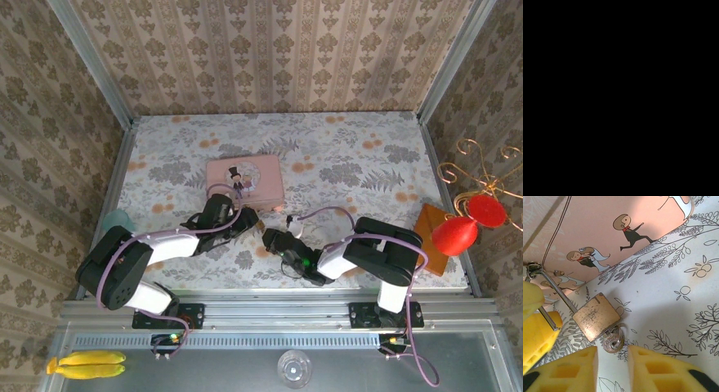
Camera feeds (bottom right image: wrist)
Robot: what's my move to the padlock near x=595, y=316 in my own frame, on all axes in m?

left: 0.012; up: 0.008; forward: 0.029

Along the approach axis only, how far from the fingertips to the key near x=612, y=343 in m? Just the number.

0.025

